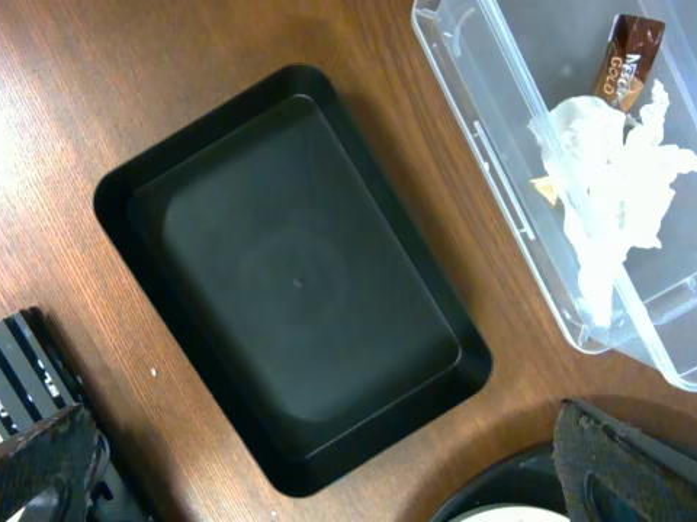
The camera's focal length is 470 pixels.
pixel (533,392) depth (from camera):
395mm
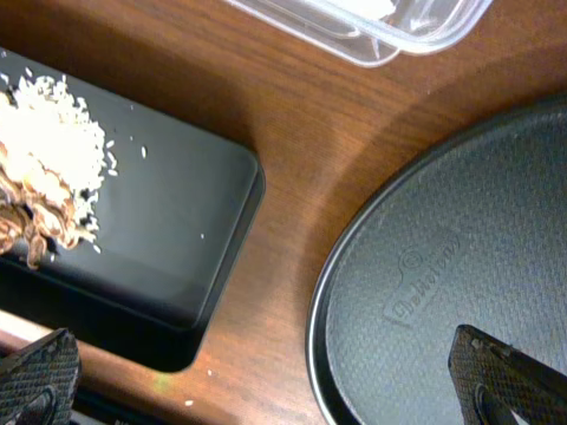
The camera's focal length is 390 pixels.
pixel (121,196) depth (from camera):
281mm
